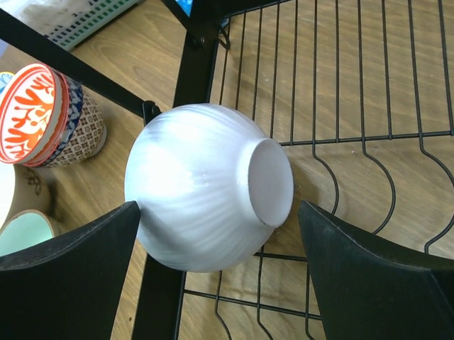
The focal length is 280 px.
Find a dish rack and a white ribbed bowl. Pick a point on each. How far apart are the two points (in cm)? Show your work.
Dish rack: pixel (301, 93), depth ≈ 25.9 cm
White ribbed bowl: pixel (208, 180), depth ≈ 13.1 cm
Offset across the image ≈ 10.9 cm
Depth offset = 25.9 - 13.1 = 12.8 cm
Straight-line distance = √(offset across the image² + depth offset²) = √(10.9² + 12.8²) = 16.8 cm
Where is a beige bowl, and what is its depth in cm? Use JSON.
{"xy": [24, 189], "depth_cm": 32.8}
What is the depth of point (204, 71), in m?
0.262
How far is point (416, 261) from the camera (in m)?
0.069
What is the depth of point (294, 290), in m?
0.218
